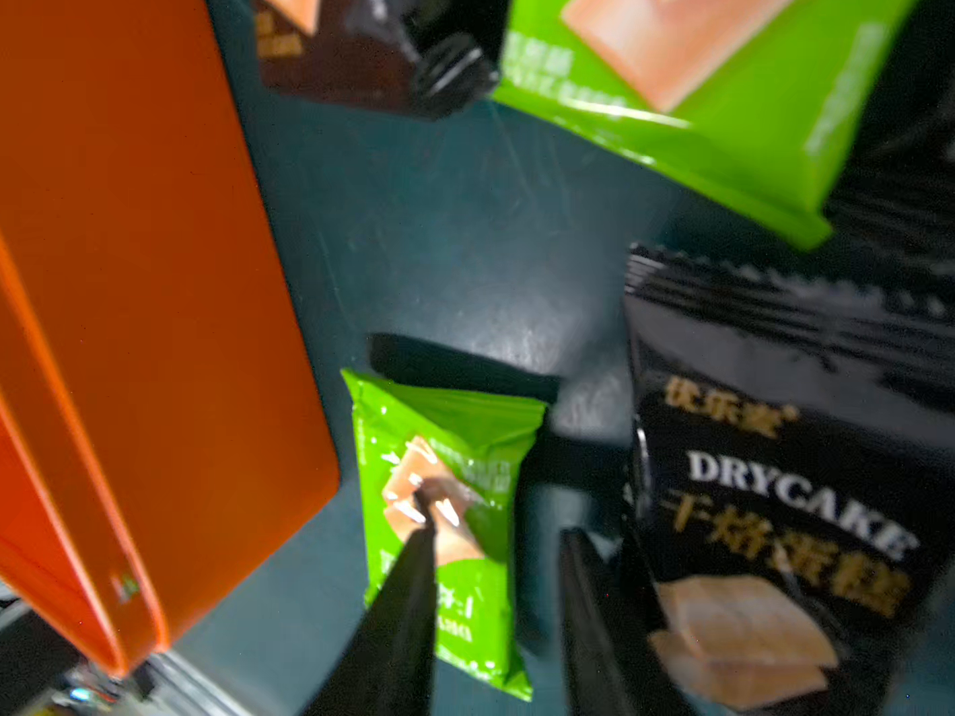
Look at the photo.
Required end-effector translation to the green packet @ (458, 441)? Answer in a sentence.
The displacement from the fingertips to the green packet @ (458, 441) in the end-effector frame is 0.005 m to the left, 0.023 m up and 0.009 m forward.
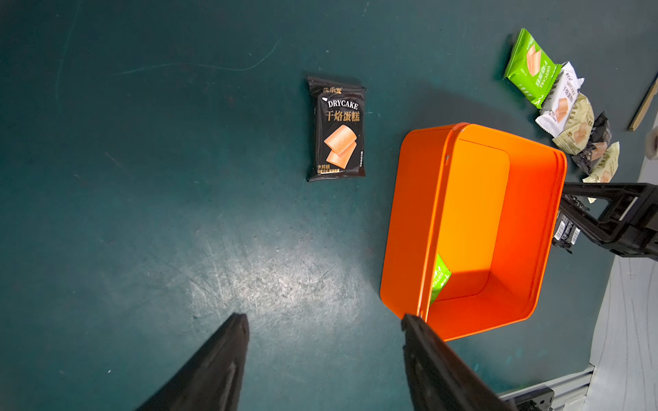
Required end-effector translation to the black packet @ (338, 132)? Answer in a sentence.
The displacement from the fingertips to the black packet @ (338, 132) in the end-effector frame is 0.009 m to the right, 0.051 m up and 0.123 m forward.
